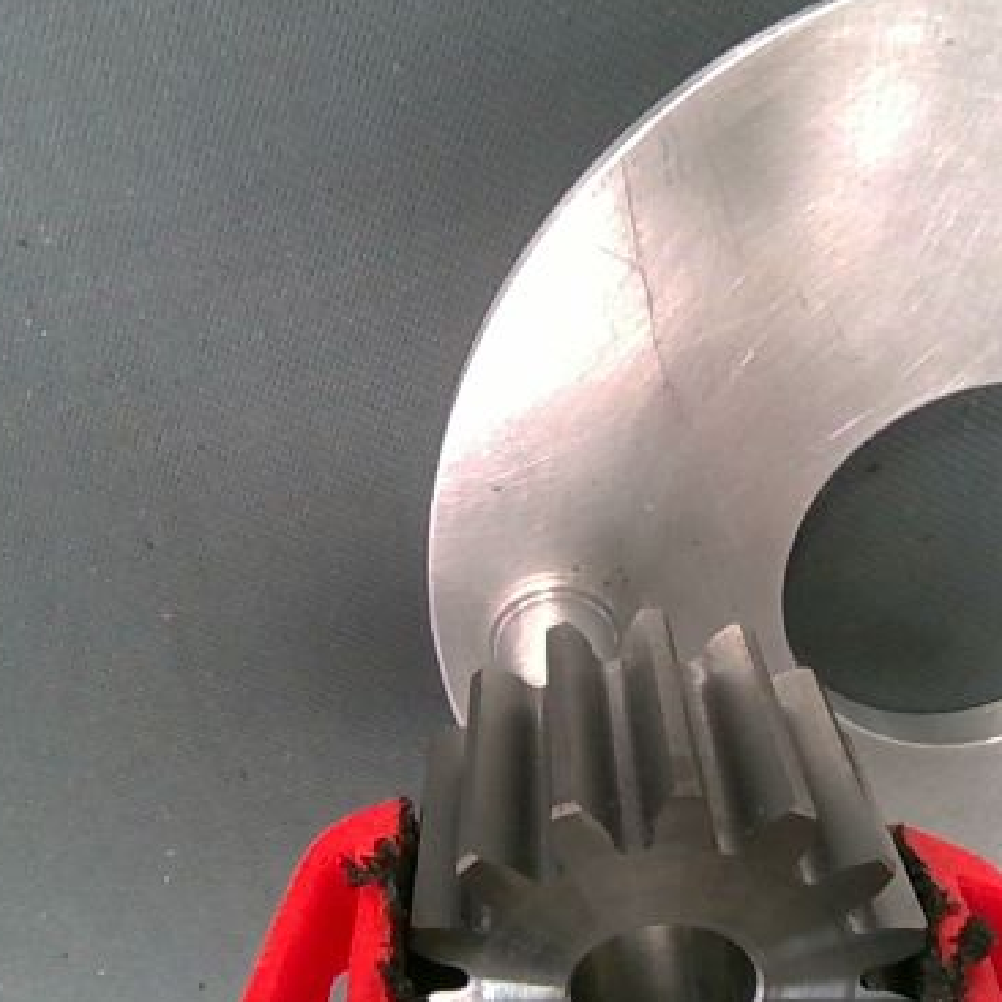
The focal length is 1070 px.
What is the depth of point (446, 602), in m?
0.133
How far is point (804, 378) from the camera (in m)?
0.122
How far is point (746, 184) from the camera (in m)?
0.112
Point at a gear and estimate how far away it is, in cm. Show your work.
Location: (664, 883)
Edges: (414, 924), (886, 833)
Apparent size = sqrt((886 - 414)^2 + (924 - 833)^2) = 481 px
Actual size: about 3.6 cm
Distance = focal length * actual size / apparent size = 1070 * 3.6 / 481 = 8.0 cm
